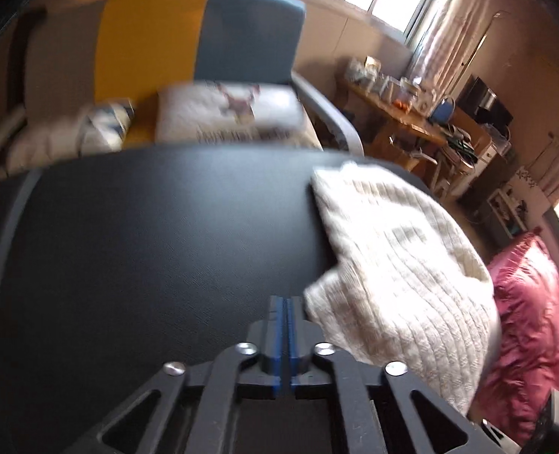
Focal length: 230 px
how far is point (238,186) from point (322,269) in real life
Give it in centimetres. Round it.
~16 centimetres
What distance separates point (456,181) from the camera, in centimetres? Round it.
Roughly 144 centimetres.
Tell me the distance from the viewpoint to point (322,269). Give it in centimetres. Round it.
Close to 27 centimetres.
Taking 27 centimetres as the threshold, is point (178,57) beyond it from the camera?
yes
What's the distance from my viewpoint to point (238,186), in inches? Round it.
I'd estimate 12 inches.
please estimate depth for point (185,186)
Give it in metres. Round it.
It's about 0.29 metres away.
